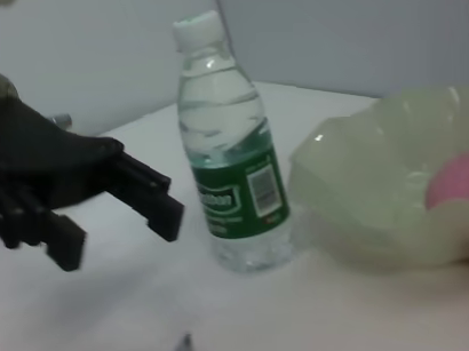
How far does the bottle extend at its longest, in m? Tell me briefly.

Looks like 0.176 m.

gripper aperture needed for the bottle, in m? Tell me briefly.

Approximately 0.058 m.

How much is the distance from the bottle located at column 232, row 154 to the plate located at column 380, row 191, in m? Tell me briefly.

About 0.140 m apart.

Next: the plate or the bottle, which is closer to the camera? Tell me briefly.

I'd say the bottle.

